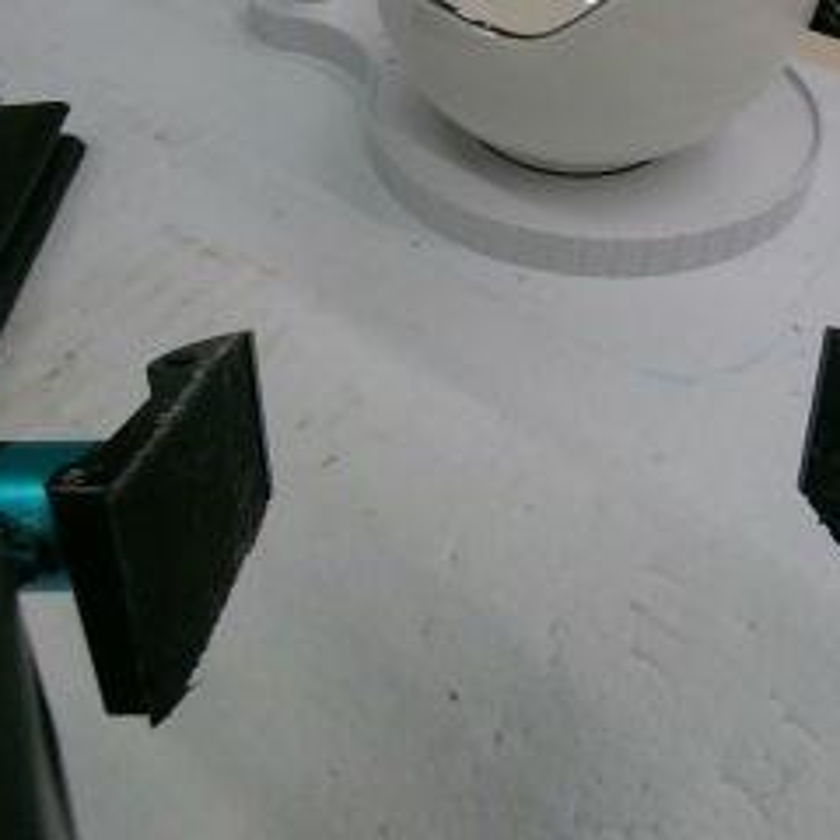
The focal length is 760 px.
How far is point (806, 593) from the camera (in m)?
0.177
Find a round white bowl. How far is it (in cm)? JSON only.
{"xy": [593, 82], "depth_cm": 20.1}
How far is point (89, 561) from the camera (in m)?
0.071
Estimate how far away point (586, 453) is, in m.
0.201
